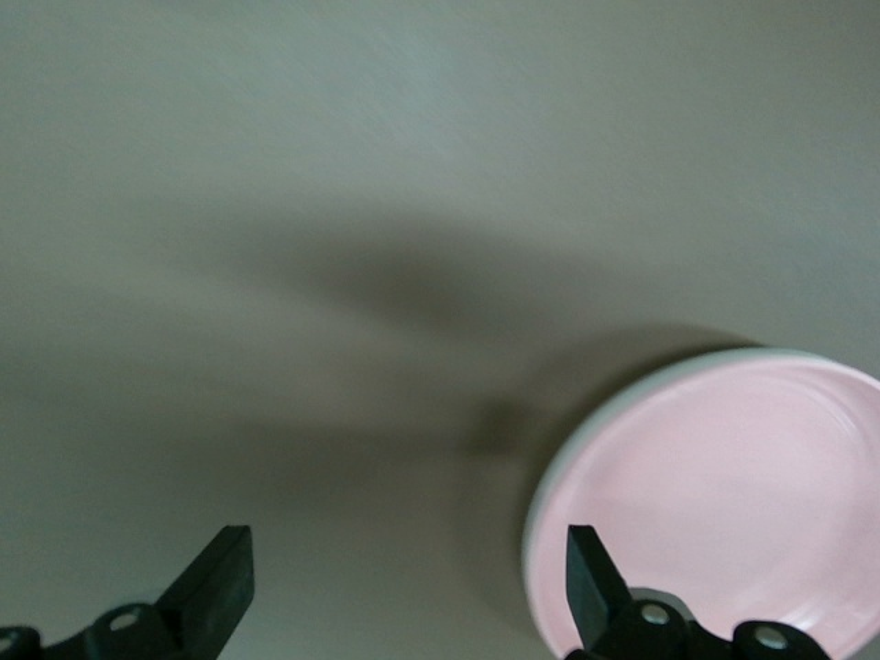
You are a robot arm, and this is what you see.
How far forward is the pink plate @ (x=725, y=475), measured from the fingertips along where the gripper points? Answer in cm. Roughly 9.8 centimeters ahead of the tips.
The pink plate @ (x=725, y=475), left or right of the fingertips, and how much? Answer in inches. For the pink plate @ (x=725, y=475): 5.9 inches right.
